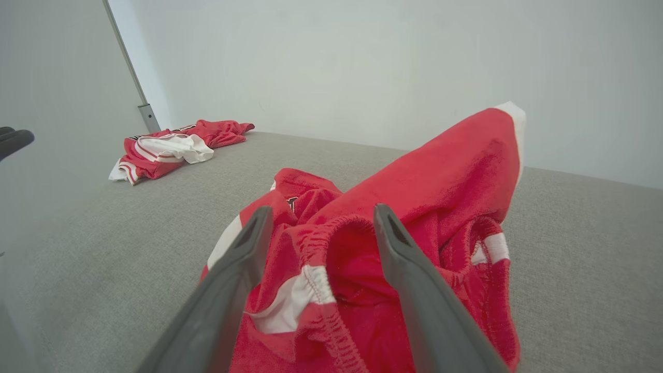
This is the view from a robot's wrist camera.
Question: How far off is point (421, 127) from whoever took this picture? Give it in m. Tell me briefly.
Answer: The depth of point (421, 127) is 0.562 metres.

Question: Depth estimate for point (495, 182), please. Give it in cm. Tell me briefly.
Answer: The distance between the lens and point (495, 182) is 17.9 centimetres.

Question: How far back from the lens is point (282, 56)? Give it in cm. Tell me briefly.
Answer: Seen from the camera, point (282, 56) lies at a depth of 66.3 centimetres.

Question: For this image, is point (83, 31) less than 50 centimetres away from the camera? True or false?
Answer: false

